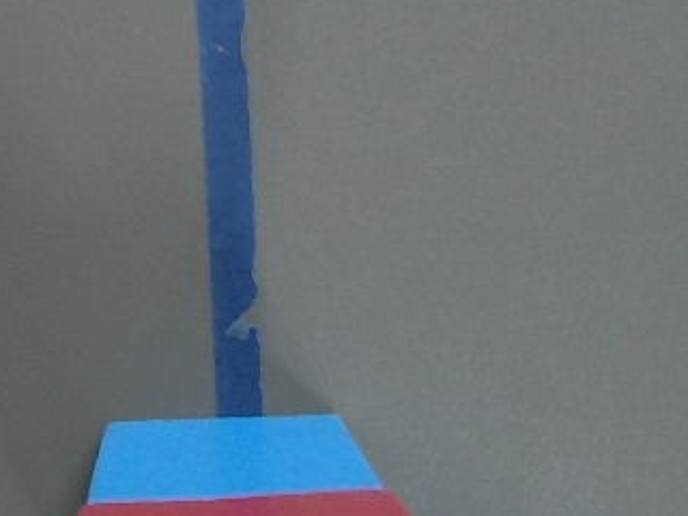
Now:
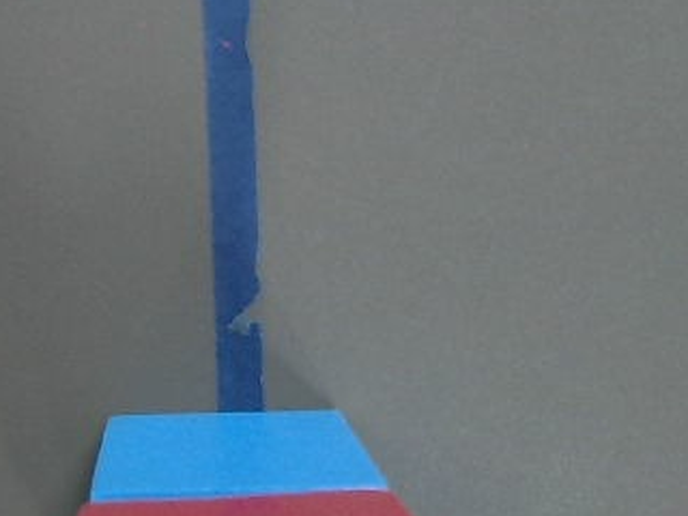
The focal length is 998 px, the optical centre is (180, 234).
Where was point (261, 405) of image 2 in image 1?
[259, 410]
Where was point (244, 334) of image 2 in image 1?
[242, 339]
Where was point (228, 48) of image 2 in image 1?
[223, 53]
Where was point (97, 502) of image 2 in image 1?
[96, 503]
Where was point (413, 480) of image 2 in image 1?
[413, 484]
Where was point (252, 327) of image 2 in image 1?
[250, 332]
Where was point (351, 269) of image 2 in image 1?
[348, 273]
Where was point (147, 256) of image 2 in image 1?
[143, 262]
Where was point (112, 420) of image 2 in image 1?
[111, 425]
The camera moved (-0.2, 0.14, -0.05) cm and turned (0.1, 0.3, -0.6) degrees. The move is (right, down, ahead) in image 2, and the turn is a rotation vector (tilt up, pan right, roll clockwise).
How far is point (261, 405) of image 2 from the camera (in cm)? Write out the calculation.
In image 1: (259, 410)
Lens distortion: small
Without the rotation = (259, 410) rotated by (-0.1, -0.3, 0.6) degrees = (252, 413)
Parallax in x = 252 - 261 = -9 px, too small to triangulate
Depth ≈ 21.4 cm
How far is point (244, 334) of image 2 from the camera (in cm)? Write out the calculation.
In image 1: (242, 339)
Lens distortion: small
Without the rotation = (242, 339) rotated by (-0.1, -0.3, 0.6) degrees = (236, 341)
Parallax in x = 236 - 244 = -8 px, too small to triangulate
Depth ≈ 21.2 cm
